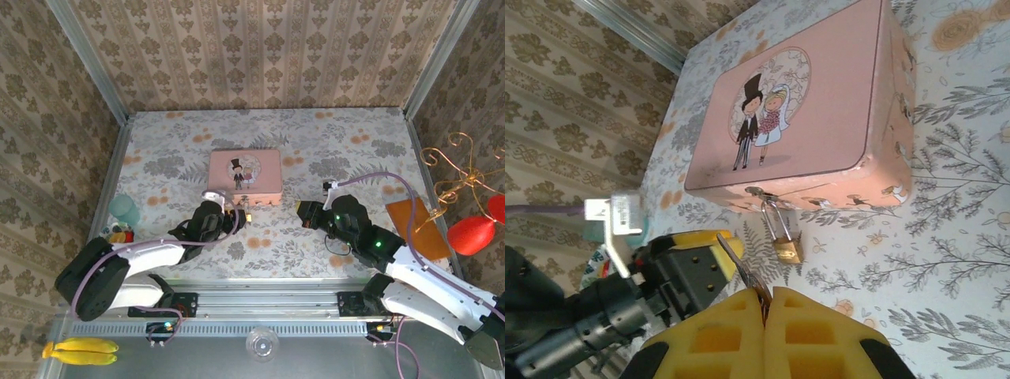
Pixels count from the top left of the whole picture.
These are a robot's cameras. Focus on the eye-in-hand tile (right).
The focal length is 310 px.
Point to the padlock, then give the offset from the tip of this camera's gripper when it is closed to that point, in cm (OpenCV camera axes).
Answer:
(788, 249), offset (2.8, 2.6, 22.6)

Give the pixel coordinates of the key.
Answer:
[740,270]

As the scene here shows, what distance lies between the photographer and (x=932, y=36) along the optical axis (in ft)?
1.036

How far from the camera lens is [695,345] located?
0.223 ft

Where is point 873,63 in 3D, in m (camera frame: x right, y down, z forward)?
(0.091, -0.100, 0.243)

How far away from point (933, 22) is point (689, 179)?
12.59 inches

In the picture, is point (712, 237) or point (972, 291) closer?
point (972, 291)

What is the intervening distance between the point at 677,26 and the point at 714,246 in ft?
2.294

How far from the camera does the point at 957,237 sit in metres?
0.235

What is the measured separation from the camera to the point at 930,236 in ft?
0.816

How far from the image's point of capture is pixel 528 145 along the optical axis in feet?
2.067

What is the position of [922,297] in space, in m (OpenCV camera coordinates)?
(0.126, 0.084, 0.237)

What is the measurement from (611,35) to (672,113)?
0.849 feet

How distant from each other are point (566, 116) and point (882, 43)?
2.259 ft

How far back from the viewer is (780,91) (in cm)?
31.6

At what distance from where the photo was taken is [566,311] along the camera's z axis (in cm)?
23.9

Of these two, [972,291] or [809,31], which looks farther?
[809,31]

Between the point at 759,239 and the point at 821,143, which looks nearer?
the point at 821,143

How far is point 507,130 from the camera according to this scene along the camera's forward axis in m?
0.607
